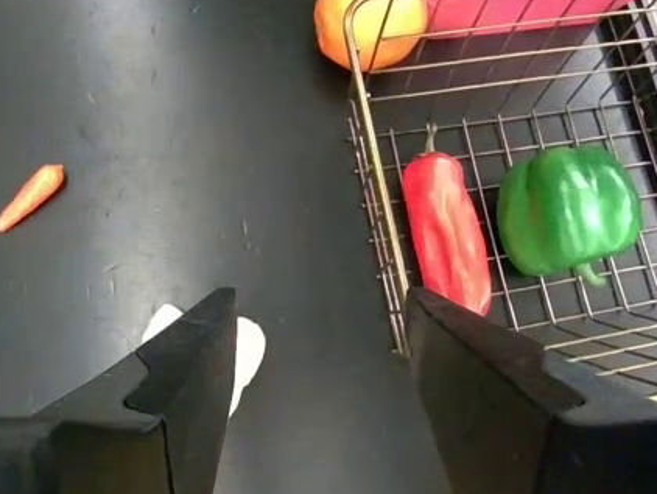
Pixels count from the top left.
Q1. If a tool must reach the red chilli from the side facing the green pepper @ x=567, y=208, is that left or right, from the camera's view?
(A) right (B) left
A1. (A)

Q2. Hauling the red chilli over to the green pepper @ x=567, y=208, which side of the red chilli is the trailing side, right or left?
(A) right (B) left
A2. (B)

